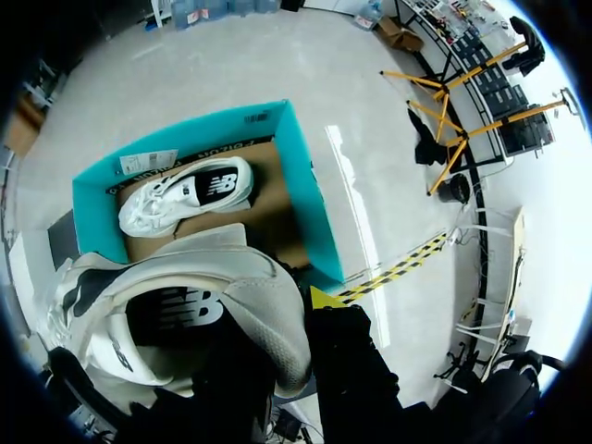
- I need to know which of the spot at (224, 216) and the teal shoebox seen at (305, 203) is farther from the camera.
A) the teal shoebox seen at (305, 203)
B) the spot at (224, 216)
- B) the spot at (224, 216)
- Which of these is closer to the viewer: the spot at (279, 132) or the spot at (325, 178)?
A) the spot at (279, 132)
B) the spot at (325, 178)
- A) the spot at (279, 132)
- Which of the spot at (339, 271) and the spot at (415, 156) is at the front, depth-wise?
A) the spot at (339, 271)
B) the spot at (415, 156)
- A) the spot at (339, 271)
- distance from camera to the spot at (376, 288)?
A) 52 inches
B) 110 inches
- A) 52 inches
- camera to the spot at (302, 126) distance pls
A) 49 inches
B) 101 inches
- A) 49 inches
